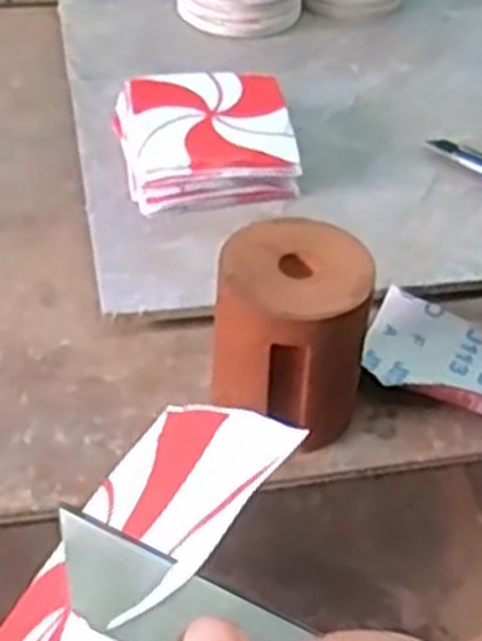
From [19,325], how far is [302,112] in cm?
27.4

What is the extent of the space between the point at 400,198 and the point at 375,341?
4.71 inches

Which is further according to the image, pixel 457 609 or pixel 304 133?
pixel 457 609

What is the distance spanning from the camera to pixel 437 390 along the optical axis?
1.803ft

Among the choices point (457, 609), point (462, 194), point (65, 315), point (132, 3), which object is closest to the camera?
point (65, 315)

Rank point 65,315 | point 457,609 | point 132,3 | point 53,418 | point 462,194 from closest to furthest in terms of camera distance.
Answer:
point 53,418 < point 65,315 < point 462,194 < point 132,3 < point 457,609

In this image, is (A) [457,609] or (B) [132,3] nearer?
(B) [132,3]

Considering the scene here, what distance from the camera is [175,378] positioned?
0.574m

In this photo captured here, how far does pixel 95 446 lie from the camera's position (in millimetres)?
538

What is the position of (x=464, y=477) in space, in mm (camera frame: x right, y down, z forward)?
(281, 198, 1278)

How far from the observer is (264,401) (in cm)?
50.4

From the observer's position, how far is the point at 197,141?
64.4 centimetres

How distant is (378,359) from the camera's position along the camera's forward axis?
1.943 ft

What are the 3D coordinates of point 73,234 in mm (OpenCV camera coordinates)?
(-109, -56, 656)

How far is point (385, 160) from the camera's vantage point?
701 mm

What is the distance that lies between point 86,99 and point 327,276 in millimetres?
322

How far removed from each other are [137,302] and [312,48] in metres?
0.320

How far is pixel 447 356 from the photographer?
1.950 feet

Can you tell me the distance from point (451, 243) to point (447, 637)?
2.290 ft

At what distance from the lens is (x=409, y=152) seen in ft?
2.320

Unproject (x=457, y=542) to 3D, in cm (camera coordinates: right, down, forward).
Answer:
(27.1, 27.7, 126.6)

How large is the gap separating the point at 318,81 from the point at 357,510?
70.4 centimetres

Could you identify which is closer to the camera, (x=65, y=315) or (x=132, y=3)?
(x=65, y=315)
